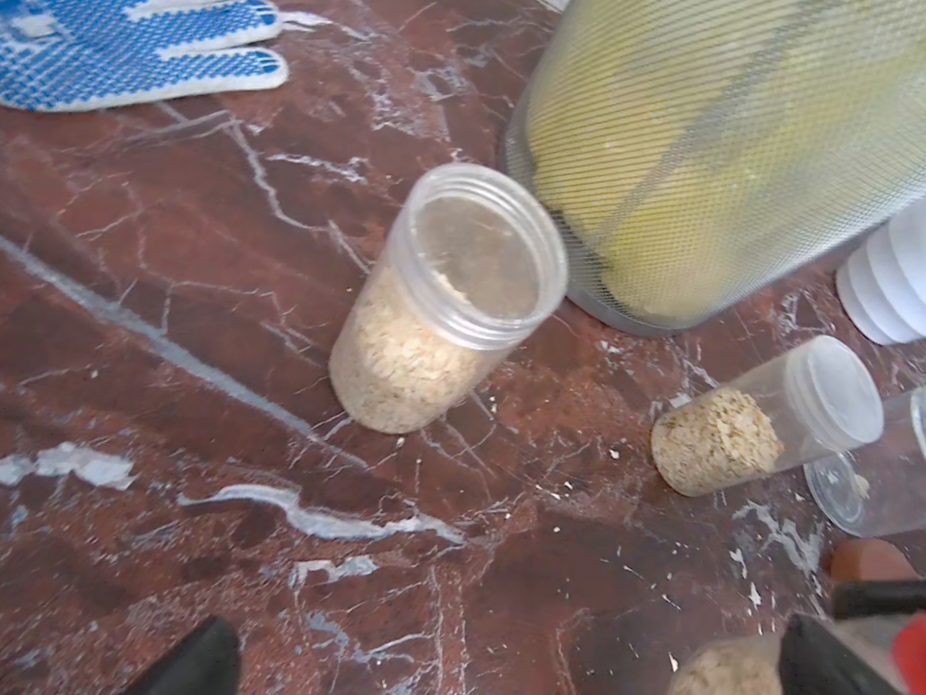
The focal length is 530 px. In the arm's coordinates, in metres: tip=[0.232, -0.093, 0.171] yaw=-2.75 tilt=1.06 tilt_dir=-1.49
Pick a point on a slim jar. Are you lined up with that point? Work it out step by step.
Slim jar: at (446, 295)
Going straight down, the gripper lands at: (326, 660)
Error right in the picture ≈ -0.002 m
Error up in the picture ≈ 0.096 m
Picture right, in the arm's axes = (cos(yaw), sin(yaw)) = (cos(-2.75), sin(-2.75)) = (-0.924, -0.382)
Picture up, in the arm's axes = (-sin(yaw), cos(yaw)) = (0.382, -0.924)
Move = error right × picture right + error up × picture up = -0.002 × (-0.924, -0.382) + 0.096 × (0.382, -0.924) = (0.039, -0.088) m
Goal = tip + move = (0.232, -0.093) + (0.039, -0.088) = (0.271, -0.181) m
Distance to move = √(0.039² + (-0.088)²) = 0.096 m
Lined up (within 0.02 m)? 0.096 ≥ 0.02, so no
